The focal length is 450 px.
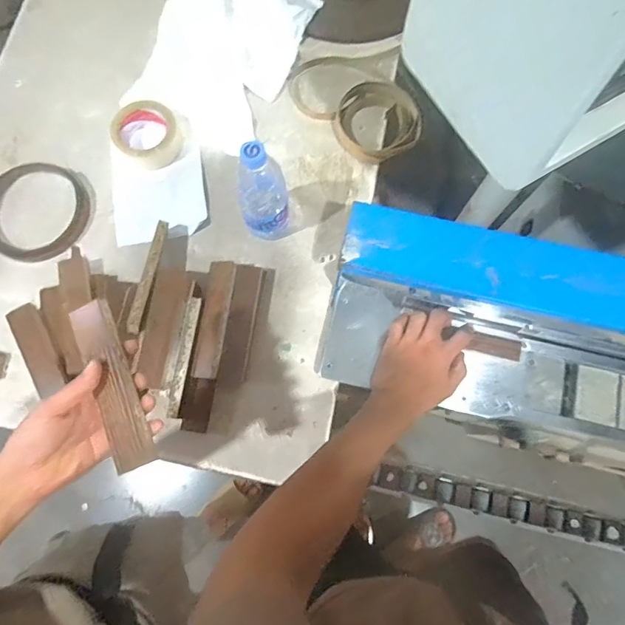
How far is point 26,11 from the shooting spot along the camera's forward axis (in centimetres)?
82.7

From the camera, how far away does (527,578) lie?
1.392 m

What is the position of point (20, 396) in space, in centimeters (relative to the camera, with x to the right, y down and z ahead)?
(-43.3, 12.4, 66.4)

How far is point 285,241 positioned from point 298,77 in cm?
30.4

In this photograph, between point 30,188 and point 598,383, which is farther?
point 30,188

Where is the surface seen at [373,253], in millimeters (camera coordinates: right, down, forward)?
(80, -78, 585)

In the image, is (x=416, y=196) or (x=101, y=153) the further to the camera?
(x=416, y=196)

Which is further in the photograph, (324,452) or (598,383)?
(598,383)

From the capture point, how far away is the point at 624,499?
149.2 cm

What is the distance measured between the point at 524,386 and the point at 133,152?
70.9 cm

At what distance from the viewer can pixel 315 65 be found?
79.1cm

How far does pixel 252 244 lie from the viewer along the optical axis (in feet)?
2.345

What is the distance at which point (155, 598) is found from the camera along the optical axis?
619 millimetres

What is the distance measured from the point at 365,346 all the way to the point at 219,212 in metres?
0.321

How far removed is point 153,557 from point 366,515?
907 millimetres

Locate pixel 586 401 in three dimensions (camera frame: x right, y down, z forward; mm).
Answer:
(389, 126, 635)

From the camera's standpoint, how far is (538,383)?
25.07 inches

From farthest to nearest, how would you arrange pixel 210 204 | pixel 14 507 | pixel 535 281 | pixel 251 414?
pixel 210 204, pixel 251 414, pixel 535 281, pixel 14 507

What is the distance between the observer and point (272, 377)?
660 mm

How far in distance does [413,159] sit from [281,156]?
90.4cm

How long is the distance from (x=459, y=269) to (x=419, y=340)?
105 mm

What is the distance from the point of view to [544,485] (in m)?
1.570

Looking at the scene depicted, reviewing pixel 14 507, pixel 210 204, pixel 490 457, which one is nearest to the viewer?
pixel 14 507
